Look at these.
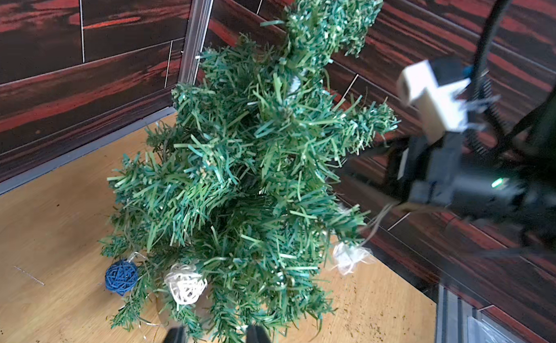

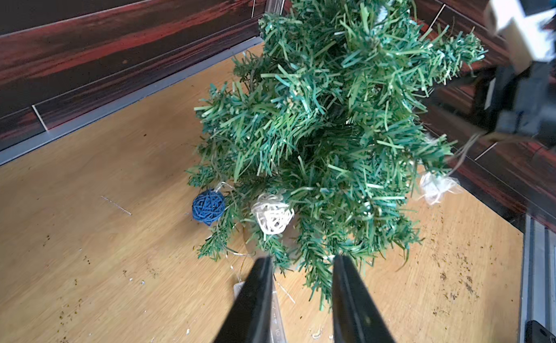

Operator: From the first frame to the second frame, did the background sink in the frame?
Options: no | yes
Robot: no
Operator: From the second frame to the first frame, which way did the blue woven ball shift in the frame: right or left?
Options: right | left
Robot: left
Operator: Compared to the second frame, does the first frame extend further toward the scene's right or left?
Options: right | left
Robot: right
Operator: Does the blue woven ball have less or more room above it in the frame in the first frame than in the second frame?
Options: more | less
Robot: more
